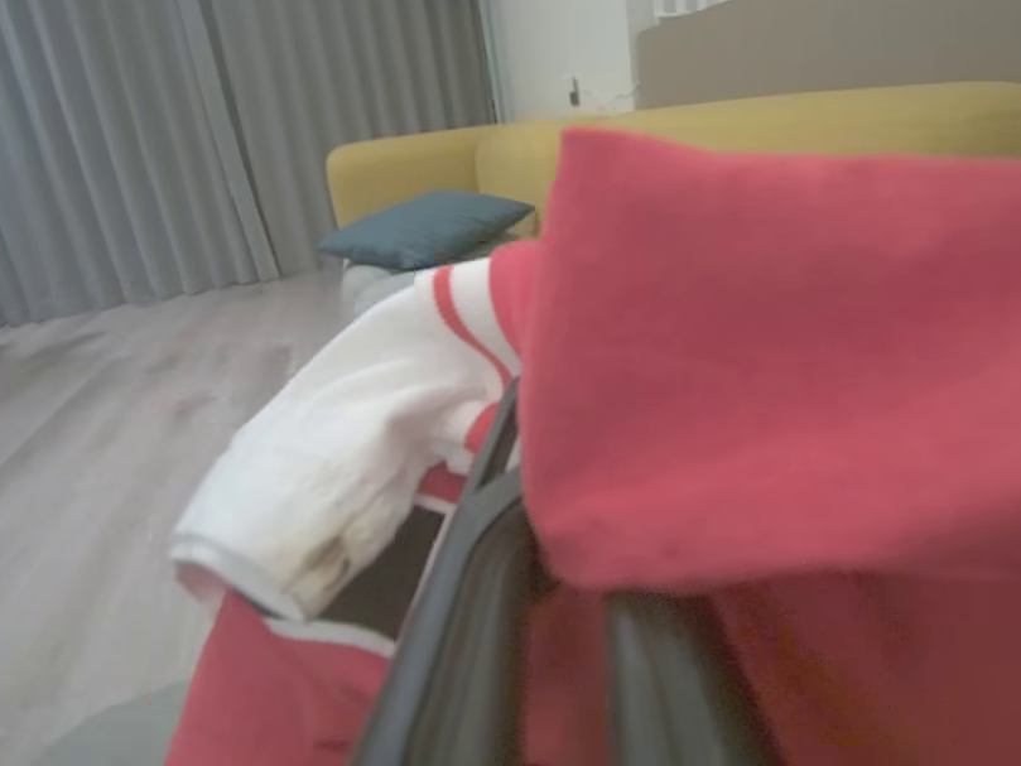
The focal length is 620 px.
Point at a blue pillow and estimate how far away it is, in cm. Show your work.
Pixel: (423, 234)
Edge pixels: (347, 258), (517, 202)
Span in the image = √((517 − 347)² + (258 − 202)²) = 179 px
True span ≈ 51.2 cm
Depth = focal length × true span / span in the image = 620 × 51.2 / 179 = 177.3 cm
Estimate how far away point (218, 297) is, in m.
3.193
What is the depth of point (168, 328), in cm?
272.3
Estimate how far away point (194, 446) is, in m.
1.583
